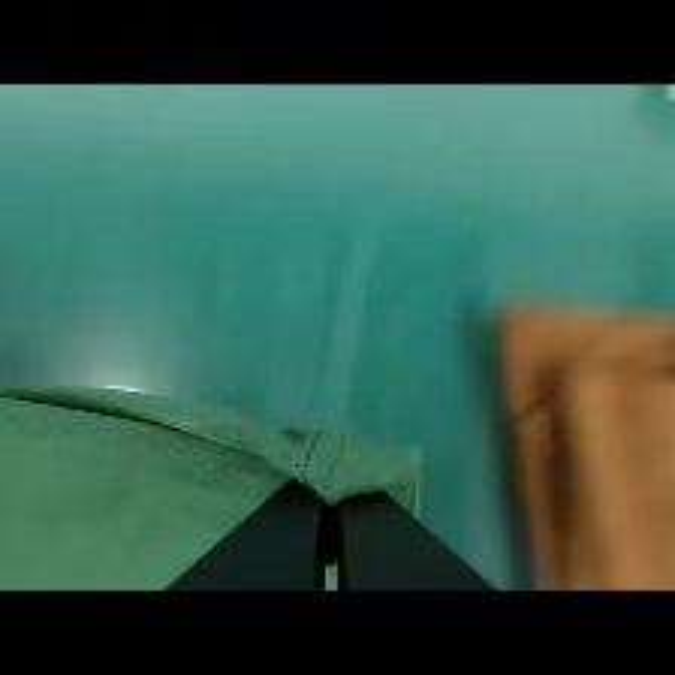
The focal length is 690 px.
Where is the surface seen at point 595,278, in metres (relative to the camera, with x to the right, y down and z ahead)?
(0.221, -0.071, 0.507)

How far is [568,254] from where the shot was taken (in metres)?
0.512

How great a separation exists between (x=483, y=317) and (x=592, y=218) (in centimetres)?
11.1

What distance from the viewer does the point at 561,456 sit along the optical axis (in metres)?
0.447

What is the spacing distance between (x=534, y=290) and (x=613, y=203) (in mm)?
89

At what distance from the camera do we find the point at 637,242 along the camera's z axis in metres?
0.510

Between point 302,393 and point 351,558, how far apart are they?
392mm

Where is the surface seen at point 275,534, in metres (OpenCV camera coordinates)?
(-0.003, 0.028, 0.122)

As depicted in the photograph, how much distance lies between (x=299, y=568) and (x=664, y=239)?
49.8 centimetres

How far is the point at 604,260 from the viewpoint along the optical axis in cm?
50.9

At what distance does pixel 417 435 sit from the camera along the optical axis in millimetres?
497

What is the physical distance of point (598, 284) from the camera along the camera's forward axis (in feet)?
1.661

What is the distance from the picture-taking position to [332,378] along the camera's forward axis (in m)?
0.507

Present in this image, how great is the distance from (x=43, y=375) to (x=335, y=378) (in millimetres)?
215

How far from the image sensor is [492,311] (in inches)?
20.03

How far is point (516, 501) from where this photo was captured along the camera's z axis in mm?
487

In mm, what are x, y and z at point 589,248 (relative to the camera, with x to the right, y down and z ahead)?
(219, -94, 511)
